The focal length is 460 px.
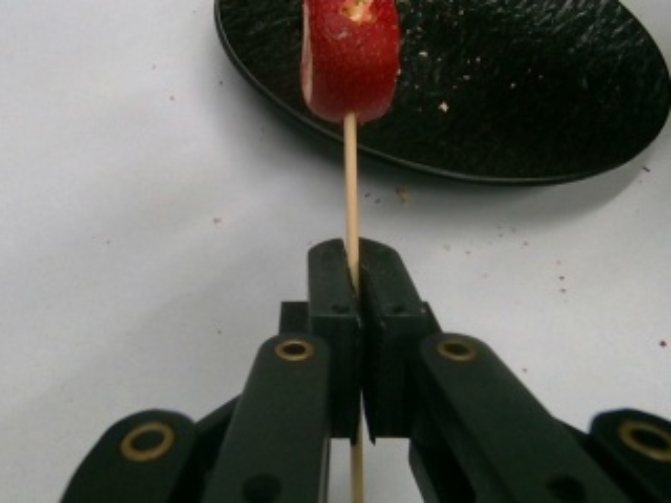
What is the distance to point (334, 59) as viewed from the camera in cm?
8.0

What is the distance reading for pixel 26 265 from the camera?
14.0 cm

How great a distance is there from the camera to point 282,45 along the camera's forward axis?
199 millimetres

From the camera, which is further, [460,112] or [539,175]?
[460,112]

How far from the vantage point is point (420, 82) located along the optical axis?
206 millimetres

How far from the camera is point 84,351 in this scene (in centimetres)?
12.8

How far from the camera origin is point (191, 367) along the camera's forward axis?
0.428 feet

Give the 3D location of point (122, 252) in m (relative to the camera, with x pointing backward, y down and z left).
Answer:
(-0.148, 0.000, 0.072)

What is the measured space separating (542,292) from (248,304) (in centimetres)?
10.2

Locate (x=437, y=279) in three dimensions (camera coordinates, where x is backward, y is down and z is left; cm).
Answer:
(-16.0, 1.0, -3.5)

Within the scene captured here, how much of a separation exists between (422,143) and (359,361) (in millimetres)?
115

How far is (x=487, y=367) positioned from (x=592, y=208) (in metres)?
0.154

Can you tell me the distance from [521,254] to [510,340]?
0.119 feet

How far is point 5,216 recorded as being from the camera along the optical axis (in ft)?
0.487

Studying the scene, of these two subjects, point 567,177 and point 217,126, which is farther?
point 217,126

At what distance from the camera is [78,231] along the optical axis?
150mm

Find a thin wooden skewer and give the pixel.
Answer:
[351, 179]

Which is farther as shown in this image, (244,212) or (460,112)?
(460,112)
